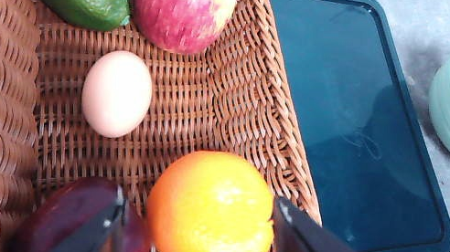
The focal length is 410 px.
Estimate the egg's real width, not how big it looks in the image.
~42mm.

